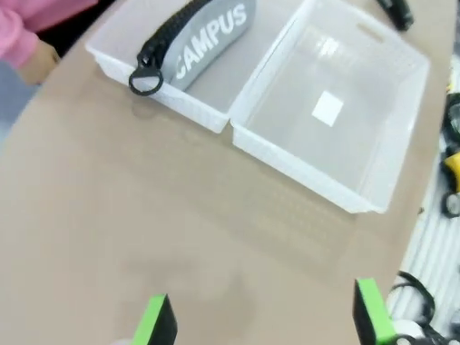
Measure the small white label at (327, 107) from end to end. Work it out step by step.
Actual size ≈ 3.6 cm
Opposite edges: (317, 102), (338, 114)
Size in the image = √((338 - 317)² + (114 - 102)²) = 24 px
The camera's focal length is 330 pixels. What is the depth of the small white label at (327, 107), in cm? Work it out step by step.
Depth = focal length × actual size / size in the image = 330 × 3.6 / 24 = 49.5 cm
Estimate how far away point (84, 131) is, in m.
0.414
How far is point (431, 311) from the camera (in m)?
0.552
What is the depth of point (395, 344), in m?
0.090
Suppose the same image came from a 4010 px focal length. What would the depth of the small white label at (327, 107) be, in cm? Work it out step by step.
Depth = focal length × actual size / size in the image = 4010 × 3.6 / 24 = 601.5 cm
